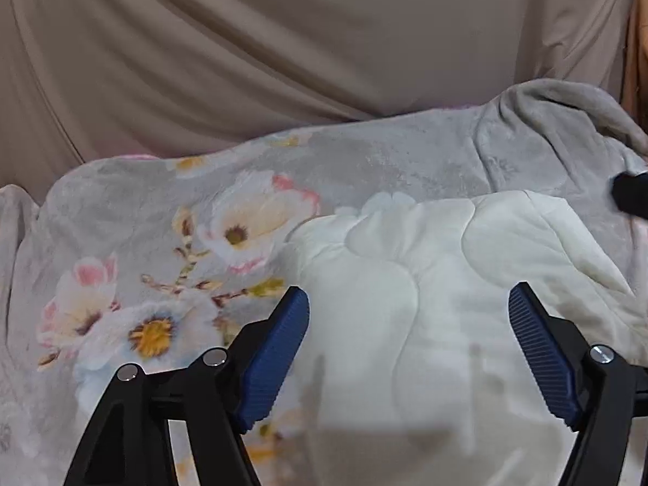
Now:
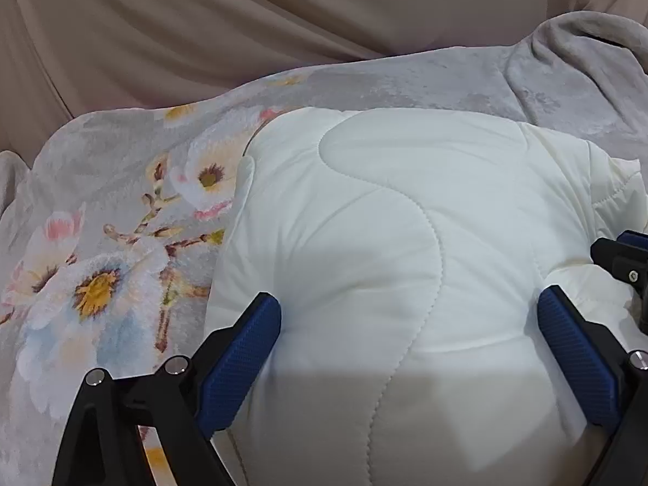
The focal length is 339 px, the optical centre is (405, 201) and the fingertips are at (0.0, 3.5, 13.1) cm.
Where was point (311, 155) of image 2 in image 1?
[341, 247]
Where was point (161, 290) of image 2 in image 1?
[218, 335]
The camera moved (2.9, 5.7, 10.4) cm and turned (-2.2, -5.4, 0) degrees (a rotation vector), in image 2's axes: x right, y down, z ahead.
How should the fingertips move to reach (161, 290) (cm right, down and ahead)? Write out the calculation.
Match in image 1: (218, 335)
Lens distortion: too large to triangulate
Estimated depth ~ 21.2 cm
Right of the camera ~ -19.6 cm
Down from the camera ~ 7.1 cm
Offset = (right, down, depth) - fingertips = (-19.6, 7.1, 21.2) - (0.0, 3.5, 13.1) = (-19.6, 3.6, 8.1) cm
If I closed now, would that point be between the fingertips? no
